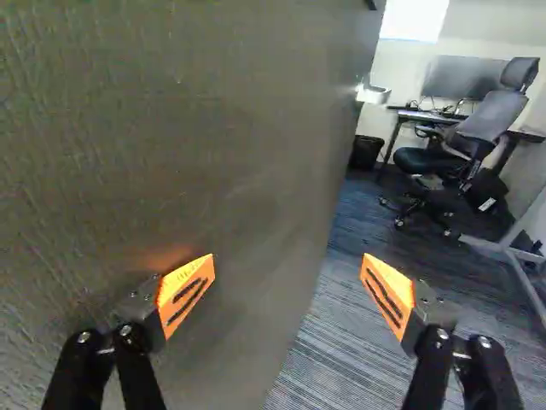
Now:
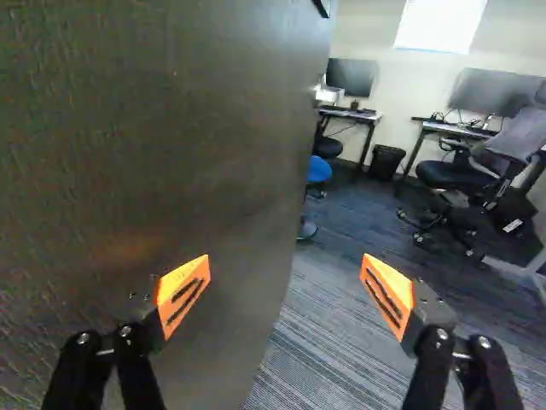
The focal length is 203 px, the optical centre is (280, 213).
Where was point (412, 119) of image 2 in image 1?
[388, 108]
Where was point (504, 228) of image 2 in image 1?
[479, 207]
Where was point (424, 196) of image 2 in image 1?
[402, 182]
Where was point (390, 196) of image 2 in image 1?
[371, 185]
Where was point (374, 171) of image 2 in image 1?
[355, 161]
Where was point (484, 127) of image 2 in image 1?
[456, 112]
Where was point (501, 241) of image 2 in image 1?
[476, 220]
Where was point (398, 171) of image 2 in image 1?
[379, 159]
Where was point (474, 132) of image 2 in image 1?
[446, 118]
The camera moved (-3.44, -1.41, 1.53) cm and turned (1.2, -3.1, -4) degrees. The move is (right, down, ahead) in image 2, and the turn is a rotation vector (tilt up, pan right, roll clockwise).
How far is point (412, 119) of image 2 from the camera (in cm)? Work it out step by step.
In image 1: (388, 108)
Lens distortion: small
Without the rotation = (388, 108) rotated by (-1.2, 3.1, 4) degrees = (408, 118)
Shift in x = 408 - 412 = -4 px, too small to triangulate
Estimated depth ≈ 229.9 cm
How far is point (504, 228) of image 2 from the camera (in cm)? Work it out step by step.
In image 1: (479, 207)
Lens distortion: too large to triangulate
Estimated depth ≈ 184.0 cm
